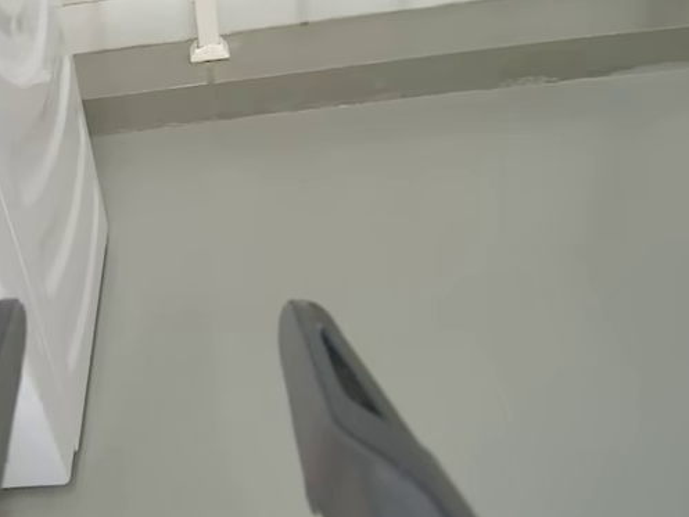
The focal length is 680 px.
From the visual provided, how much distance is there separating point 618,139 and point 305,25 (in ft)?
2.140

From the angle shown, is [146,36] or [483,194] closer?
[483,194]

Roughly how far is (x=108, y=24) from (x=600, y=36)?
0.915 metres

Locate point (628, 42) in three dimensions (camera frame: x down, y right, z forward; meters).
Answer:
(-0.377, 0.476, 1.383)

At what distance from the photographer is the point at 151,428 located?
2.231 feet

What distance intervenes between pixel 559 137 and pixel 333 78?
381mm

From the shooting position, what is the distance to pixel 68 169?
0.708 metres

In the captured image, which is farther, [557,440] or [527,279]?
[527,279]

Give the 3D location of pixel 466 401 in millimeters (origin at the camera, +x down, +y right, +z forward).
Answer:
(141, 114, 738)

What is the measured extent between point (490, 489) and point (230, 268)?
1.377 ft

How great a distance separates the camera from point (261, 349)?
78.6cm

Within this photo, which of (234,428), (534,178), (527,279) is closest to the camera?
(234,428)

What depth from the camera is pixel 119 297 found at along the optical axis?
2.801 feet

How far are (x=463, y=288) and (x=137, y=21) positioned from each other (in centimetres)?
91.4

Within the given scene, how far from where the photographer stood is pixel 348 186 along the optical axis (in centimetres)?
109.1

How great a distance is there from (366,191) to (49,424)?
0.649m

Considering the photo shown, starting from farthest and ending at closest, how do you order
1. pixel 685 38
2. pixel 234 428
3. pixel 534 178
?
pixel 685 38
pixel 534 178
pixel 234 428

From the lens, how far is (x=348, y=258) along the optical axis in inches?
36.74

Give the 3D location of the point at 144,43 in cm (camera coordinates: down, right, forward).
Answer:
(-46.4, -41.4, 141.9)

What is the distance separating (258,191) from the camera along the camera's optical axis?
1.079 meters

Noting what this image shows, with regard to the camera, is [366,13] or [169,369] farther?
[366,13]

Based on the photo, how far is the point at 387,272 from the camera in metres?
0.914

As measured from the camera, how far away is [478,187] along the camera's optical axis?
1086 millimetres
